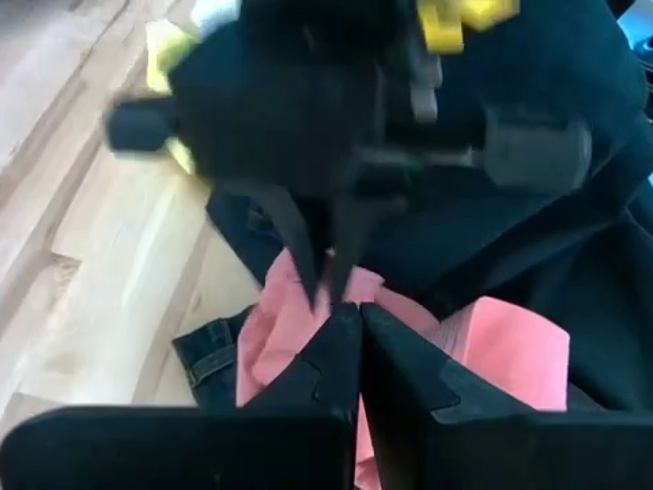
The depth of the spot at pixel (387, 441) is 7.4 centimetres.
Looking through the camera, the spot at pixel (480, 115) is about 14.9 centimetres away.
As the crow flies, the spot at pixel (595, 274) to the spot at pixel (387, 441) is 27.2 centimetres.
The spot at pixel (595, 274) has a depth from the camera of 29.0 centimetres.
The distance of the spot at pixel (285, 385) from the spot at pixel (480, 115) is about 12.1 centimetres.
